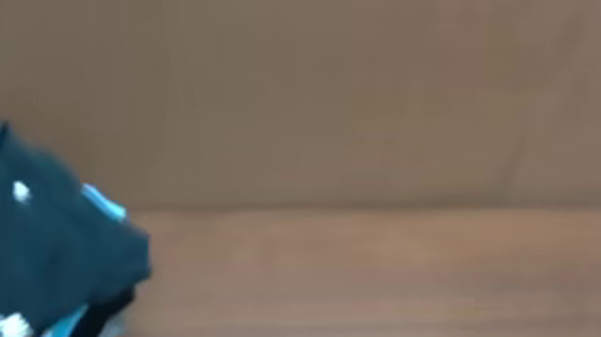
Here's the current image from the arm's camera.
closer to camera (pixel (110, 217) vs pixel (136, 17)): pixel (110, 217)
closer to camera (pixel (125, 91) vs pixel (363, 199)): pixel (125, 91)
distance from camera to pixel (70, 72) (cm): 59.9
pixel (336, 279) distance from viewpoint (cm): 67.1
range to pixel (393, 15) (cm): 62.0
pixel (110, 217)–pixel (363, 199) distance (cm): 33.8
